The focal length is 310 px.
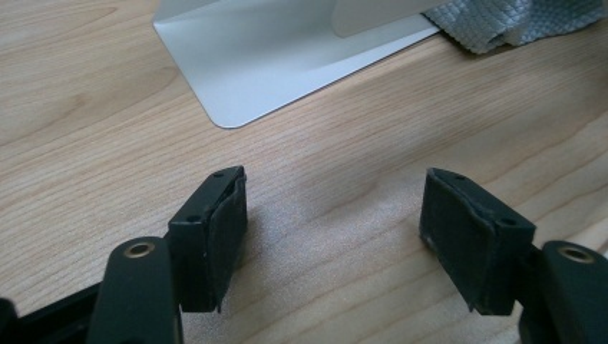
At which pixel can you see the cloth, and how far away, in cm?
[509,22], 14.4 cm

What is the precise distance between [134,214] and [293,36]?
0.11 m

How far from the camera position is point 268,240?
105 mm

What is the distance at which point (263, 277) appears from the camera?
9.8 centimetres

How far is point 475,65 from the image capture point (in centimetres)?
14.8

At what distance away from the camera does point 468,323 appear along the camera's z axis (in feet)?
0.30

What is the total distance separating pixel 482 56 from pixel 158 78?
0.15 m

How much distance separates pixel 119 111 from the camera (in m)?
0.13

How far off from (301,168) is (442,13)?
116mm

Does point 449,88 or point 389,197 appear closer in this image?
point 389,197

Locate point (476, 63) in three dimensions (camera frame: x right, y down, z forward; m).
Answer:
(0.083, -0.052, 0.148)

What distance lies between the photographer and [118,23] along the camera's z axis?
0.16 metres

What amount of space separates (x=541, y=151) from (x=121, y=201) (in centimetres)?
16.2

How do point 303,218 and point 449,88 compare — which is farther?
point 449,88

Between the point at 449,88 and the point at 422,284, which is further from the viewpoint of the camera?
the point at 449,88

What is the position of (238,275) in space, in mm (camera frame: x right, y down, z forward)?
(-21, 33, 99)

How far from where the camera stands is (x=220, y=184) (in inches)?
3.31

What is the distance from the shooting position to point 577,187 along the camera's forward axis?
0.12 metres
